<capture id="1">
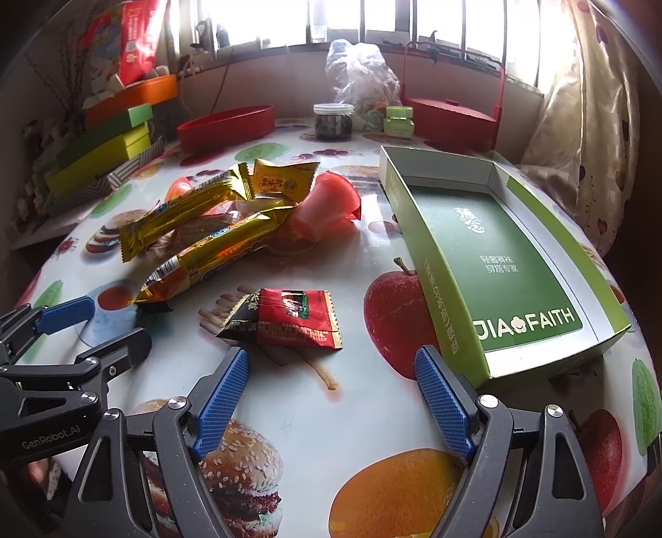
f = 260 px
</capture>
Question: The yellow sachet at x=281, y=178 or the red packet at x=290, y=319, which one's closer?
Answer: The red packet is in front.

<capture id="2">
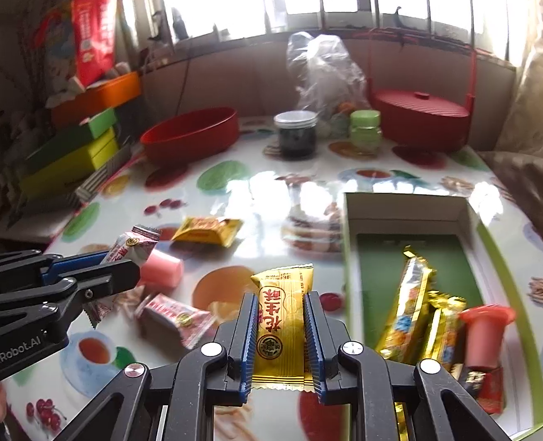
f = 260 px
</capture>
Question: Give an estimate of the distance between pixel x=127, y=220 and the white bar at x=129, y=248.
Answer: Looks like 23.6 centimetres.

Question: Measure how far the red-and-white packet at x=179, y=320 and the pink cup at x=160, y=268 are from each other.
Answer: 5.8 centimetres

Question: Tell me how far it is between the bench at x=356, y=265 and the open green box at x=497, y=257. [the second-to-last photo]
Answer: It comes to 11.4 centimetres.

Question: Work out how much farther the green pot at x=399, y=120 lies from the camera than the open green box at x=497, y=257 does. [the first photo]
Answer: Close to 20.1 centimetres.

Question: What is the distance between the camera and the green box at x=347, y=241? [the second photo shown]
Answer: It's 20.3 centimetres away.

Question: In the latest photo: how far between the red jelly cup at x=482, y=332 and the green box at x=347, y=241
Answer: It comes to 13.4 centimetres.

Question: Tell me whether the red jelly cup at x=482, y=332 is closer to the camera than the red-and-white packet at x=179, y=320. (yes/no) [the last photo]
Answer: Yes.

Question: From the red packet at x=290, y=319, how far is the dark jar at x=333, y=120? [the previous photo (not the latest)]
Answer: Estimated: 38.7 centimetres.

